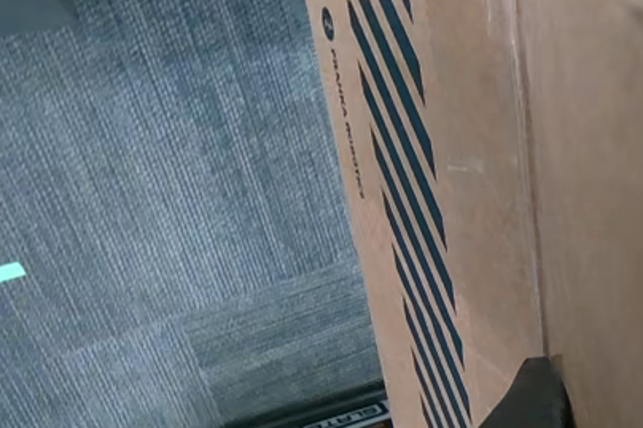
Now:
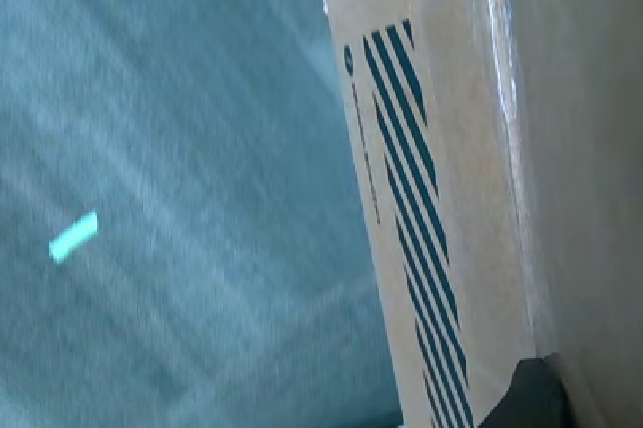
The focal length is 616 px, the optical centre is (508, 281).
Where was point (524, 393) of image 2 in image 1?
on the gripper
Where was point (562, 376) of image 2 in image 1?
on the gripper
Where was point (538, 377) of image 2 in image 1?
on the gripper
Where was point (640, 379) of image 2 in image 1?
on the gripper
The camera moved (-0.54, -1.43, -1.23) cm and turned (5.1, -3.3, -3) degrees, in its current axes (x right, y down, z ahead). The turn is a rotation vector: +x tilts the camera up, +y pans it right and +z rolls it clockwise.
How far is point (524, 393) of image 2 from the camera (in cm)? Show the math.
In image 1: it moves with the camera, so can't triangulate
Depth by eye ~ 8.4 cm
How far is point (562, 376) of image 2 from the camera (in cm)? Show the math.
In image 1: it moves with the camera, so can't triangulate
Depth by eye ~ 9.1 cm
